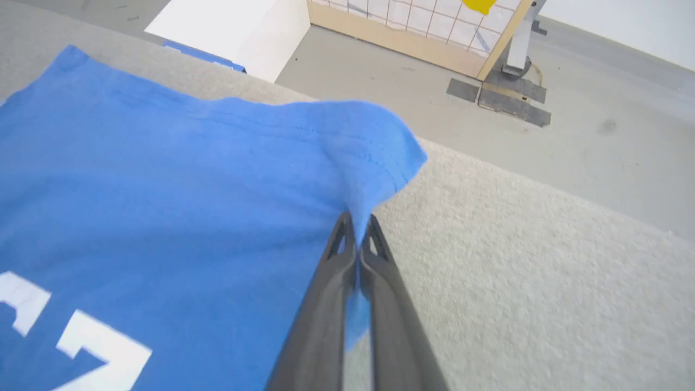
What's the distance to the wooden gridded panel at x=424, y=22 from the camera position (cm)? 58.5 cm
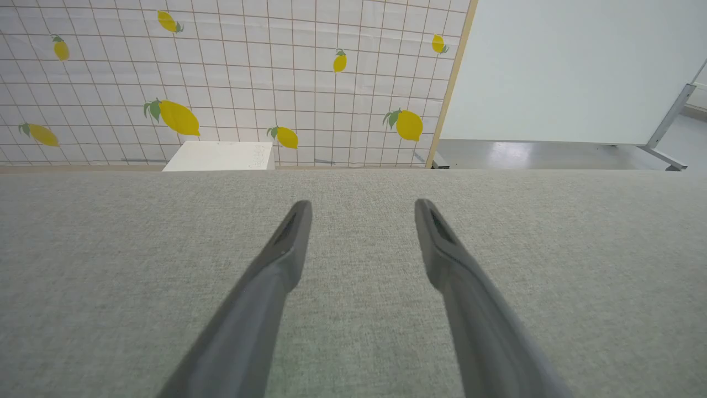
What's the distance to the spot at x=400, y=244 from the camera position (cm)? 16.8 cm
